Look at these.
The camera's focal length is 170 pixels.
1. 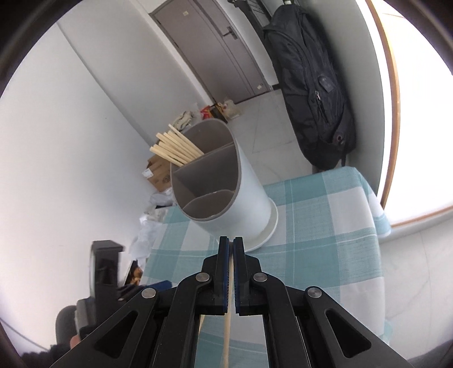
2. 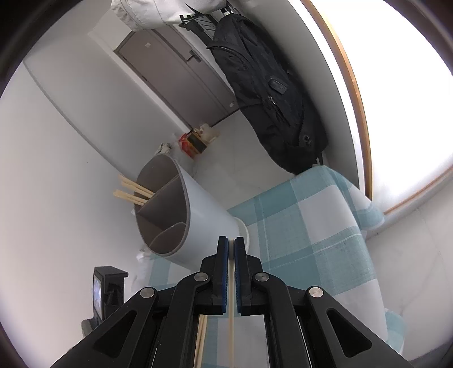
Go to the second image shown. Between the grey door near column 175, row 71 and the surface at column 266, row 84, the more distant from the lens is the grey door near column 175, row 71.
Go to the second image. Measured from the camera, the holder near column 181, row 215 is 9.1 inches away.
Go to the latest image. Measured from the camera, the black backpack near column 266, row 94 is 11.8 inches away.
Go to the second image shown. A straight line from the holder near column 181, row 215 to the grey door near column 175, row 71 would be 94.1 inches long.
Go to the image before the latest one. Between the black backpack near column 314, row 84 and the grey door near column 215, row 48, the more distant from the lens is the grey door.
